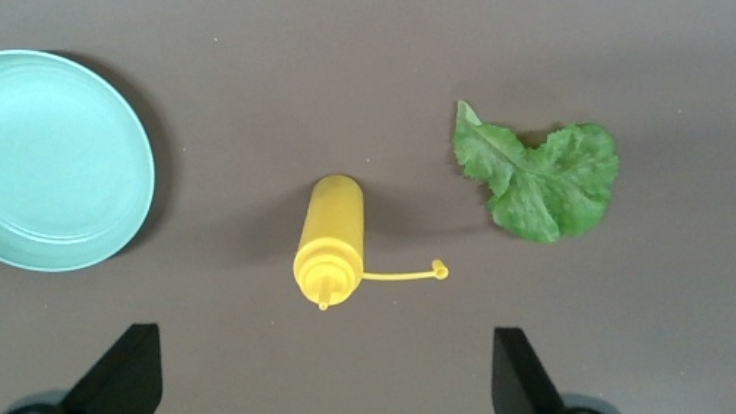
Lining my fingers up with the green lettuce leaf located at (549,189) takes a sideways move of 0.175 m to the right.
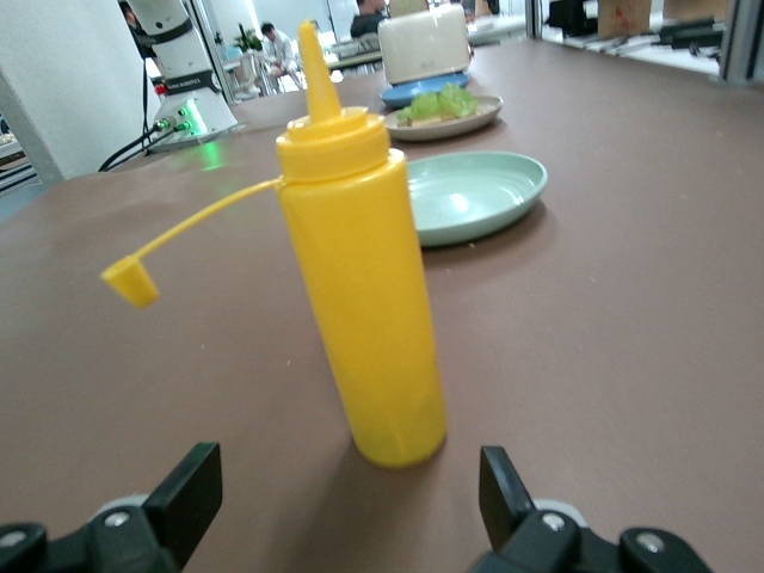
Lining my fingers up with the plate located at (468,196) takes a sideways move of 0.097 m to the right.
